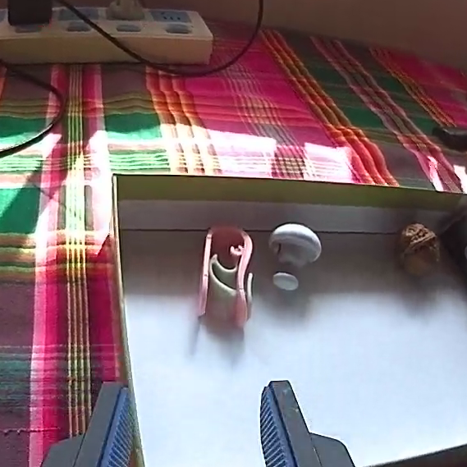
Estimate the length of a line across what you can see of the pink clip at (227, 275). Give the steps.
Actual size ≈ 2.2 cm
Edge pixels: (201, 273), (250, 277)
Size in pixels = √((250 − 201)² + (277 − 273)²) = 49 px
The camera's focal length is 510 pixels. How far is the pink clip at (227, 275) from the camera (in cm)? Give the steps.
Distance from the camera = focal length × actual size ÷ size in pixels = 510 × 2.2 ÷ 49 = 22.9 cm
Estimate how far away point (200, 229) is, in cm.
25.8
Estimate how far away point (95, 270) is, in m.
0.233
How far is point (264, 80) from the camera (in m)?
0.410
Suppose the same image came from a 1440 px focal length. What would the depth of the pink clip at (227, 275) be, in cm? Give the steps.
Distance from the camera = focal length × actual size ÷ size in pixels = 1440 × 2.2 ÷ 49 = 64.7 cm
